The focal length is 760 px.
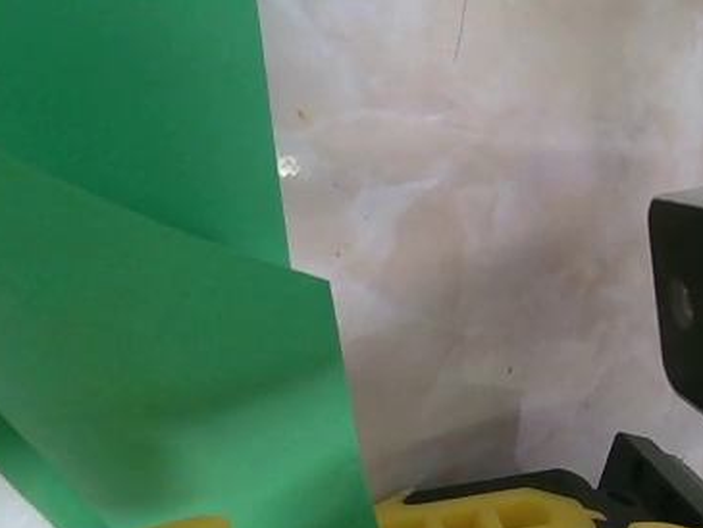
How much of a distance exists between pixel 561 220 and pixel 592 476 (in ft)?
0.247

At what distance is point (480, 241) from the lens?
0.524 feet

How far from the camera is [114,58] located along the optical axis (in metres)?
0.109

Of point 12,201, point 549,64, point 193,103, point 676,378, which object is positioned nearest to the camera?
point 12,201

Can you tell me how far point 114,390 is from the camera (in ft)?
0.350

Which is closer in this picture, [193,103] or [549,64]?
[193,103]

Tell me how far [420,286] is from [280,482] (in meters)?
0.052

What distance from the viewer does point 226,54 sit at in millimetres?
119

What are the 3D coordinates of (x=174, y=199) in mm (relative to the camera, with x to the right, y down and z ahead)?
(-26, -10, 118)

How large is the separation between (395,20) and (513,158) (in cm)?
4.2

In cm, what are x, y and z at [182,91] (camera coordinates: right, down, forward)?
(-2.5, -2.5, 11.6)

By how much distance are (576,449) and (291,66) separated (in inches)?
4.97

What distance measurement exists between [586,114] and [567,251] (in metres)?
0.032

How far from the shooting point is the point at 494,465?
175 mm

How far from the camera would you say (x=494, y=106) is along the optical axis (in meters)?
0.155

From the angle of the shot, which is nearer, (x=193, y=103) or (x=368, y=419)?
(x=193, y=103)

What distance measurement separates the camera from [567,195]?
6.86 inches

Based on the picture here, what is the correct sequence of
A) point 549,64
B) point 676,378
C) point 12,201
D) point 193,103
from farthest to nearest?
1. point 549,64
2. point 676,378
3. point 193,103
4. point 12,201

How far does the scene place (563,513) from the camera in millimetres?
127

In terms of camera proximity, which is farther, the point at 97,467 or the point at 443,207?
the point at 443,207

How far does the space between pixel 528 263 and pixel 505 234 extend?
0.036ft

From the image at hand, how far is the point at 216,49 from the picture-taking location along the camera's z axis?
11.8 cm

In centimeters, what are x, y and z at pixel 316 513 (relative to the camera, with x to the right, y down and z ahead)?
(-0.5, 3.9, 12.0)
